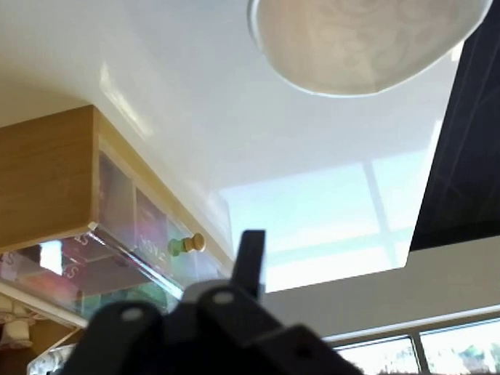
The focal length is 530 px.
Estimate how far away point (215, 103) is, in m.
0.391
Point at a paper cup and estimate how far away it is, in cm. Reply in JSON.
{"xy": [351, 29], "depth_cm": 23.5}
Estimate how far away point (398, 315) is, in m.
2.807
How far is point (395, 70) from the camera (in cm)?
22.4
